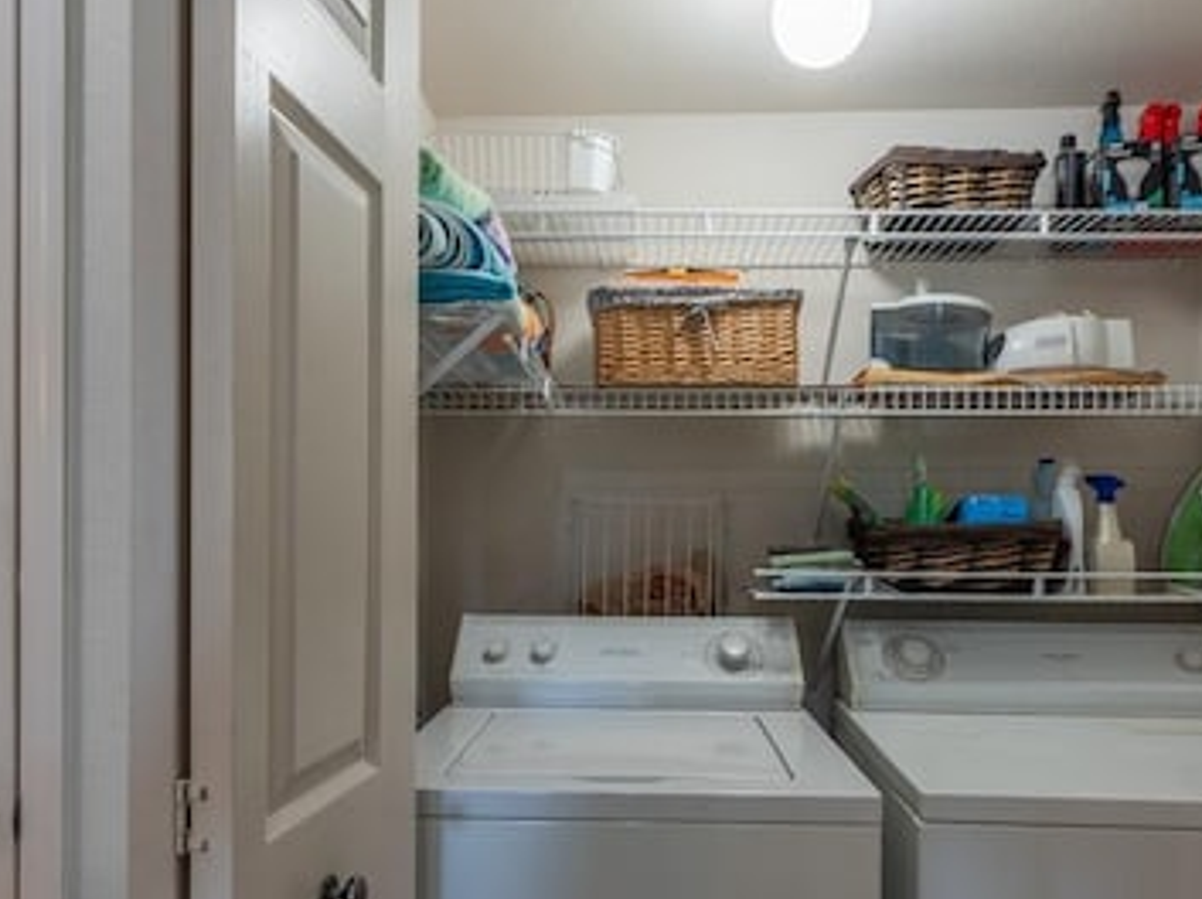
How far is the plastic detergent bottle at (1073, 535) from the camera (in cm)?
195.6
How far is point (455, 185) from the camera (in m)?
1.396
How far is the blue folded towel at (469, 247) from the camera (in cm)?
138.3
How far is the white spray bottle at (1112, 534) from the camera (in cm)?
197.4
